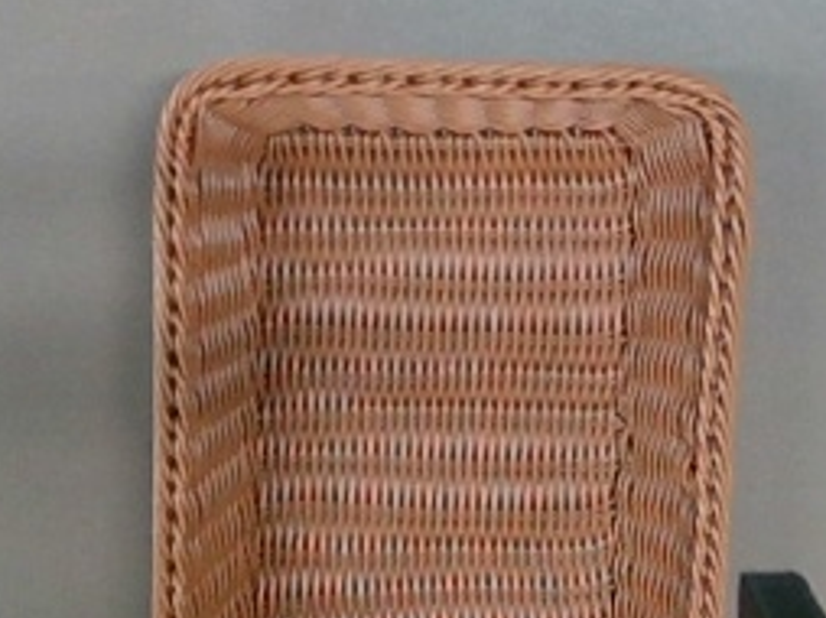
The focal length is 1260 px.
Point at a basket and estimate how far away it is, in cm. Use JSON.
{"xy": [450, 284], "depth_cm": 58.4}
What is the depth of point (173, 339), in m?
0.53
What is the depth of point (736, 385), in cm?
53.3
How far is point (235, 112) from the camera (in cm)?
53.9
